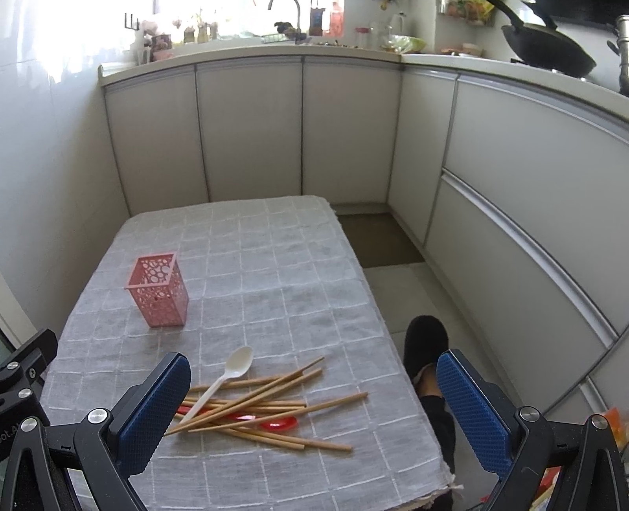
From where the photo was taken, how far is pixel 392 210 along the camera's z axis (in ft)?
4.226

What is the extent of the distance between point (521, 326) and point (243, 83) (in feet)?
3.724

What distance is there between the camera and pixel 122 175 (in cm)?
97.2

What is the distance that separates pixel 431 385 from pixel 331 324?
0.990ft

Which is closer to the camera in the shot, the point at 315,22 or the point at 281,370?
the point at 281,370

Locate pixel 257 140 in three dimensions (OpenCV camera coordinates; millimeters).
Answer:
(-224, -471, 1029)

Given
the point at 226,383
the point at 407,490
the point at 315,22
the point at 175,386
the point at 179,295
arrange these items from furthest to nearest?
the point at 315,22 > the point at 179,295 > the point at 226,383 > the point at 407,490 > the point at 175,386

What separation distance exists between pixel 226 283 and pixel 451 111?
2.552 ft

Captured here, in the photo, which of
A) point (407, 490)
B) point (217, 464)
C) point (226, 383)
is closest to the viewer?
point (407, 490)

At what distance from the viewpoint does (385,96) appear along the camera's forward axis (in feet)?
3.282

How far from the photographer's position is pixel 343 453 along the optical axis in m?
0.295

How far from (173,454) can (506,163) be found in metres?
0.834

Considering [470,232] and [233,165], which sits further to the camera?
[233,165]

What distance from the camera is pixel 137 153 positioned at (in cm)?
94.0

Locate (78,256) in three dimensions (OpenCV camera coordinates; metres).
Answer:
(-0.750, -0.027, 0.703)

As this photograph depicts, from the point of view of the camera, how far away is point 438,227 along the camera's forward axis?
914mm

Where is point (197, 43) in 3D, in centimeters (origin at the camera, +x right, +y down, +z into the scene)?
(-61.8, -115.6, 111.2)

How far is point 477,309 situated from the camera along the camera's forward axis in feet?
2.434

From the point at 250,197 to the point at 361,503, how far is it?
3.676ft

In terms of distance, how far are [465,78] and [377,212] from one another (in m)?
0.792

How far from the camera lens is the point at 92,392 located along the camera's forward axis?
31.2 centimetres

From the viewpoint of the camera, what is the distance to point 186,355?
15.44 inches

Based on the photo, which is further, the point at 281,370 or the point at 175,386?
the point at 281,370
